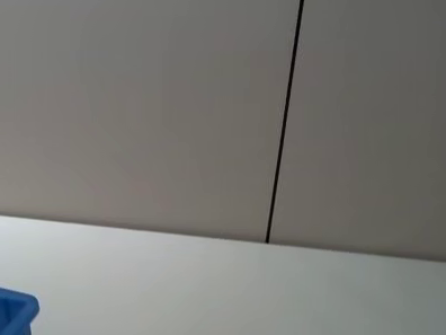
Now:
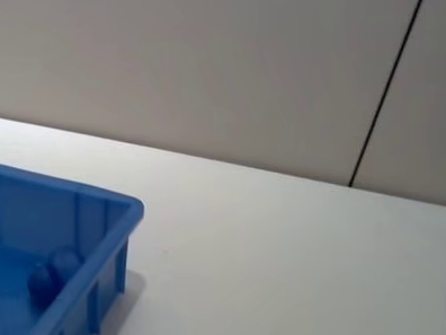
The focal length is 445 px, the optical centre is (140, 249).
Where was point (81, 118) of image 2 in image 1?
[16, 204]
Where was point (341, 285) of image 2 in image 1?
out of view
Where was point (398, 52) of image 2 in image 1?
[280, 124]
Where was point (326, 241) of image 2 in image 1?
[235, 303]
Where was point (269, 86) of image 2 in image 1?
[177, 161]
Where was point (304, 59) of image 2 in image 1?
[202, 136]
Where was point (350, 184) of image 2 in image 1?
[267, 240]
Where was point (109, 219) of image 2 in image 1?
[11, 315]
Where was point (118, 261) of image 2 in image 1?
out of view
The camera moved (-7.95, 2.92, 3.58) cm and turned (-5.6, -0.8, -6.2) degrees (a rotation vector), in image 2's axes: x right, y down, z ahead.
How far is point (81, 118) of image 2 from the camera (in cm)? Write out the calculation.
Same point in image 1: (16, 204)
Lens distortion: small
Corrected for the turn = (16, 204) rotated by (5.6, 0.8, 6.2) degrees = (29, 147)
Shift in x = 29 - 81 = -52 px
Pixels from centre = 29 - 140 = -111 px
Depth = (focal length * move right - pixels from centre * move ahead) / shift = (445 * (-7.95) - (-111) * 3.58) / (-52) = (-3537.75 - (-397.38)) / (-52) = -3140.37 / (-52) = 60.4 cm
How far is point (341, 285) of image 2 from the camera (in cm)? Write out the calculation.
Same point in image 1: out of view, so can't triangulate
Depth by eye ~ 37.9 cm
